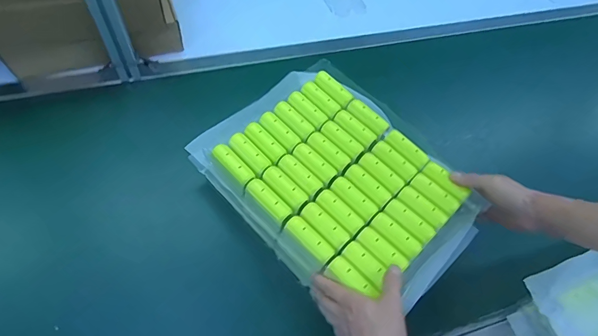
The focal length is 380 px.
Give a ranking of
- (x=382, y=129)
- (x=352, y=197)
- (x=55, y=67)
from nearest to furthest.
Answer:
(x=352, y=197) < (x=382, y=129) < (x=55, y=67)

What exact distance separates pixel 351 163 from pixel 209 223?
0.559 m

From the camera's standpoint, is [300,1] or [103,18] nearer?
[103,18]

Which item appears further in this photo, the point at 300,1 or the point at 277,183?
the point at 300,1

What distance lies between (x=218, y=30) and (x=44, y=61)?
0.487 meters

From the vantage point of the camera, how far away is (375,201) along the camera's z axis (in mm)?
560

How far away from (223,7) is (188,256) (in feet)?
2.273

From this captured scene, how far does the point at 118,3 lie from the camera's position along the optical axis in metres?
0.670

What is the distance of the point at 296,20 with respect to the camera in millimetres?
1118

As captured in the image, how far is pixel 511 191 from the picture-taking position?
20.75 inches

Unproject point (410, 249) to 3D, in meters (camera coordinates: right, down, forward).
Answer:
(0.154, 0.113, 0.526)

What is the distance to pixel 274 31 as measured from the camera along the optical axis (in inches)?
44.53

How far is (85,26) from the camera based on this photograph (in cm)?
71.9

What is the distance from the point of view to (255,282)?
1043 millimetres

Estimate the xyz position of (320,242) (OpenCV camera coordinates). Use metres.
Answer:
(0.029, 0.101, 0.516)

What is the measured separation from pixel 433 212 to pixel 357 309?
7.54 inches

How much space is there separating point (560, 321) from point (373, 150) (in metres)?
0.329

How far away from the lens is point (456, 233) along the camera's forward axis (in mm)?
587

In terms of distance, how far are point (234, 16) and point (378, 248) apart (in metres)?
0.840

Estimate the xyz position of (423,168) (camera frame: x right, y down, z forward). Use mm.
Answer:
(193, 1, 592)

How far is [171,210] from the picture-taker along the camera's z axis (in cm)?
98.8

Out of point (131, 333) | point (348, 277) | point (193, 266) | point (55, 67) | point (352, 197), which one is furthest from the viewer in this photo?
point (193, 266)

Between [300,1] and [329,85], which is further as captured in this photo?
[300,1]
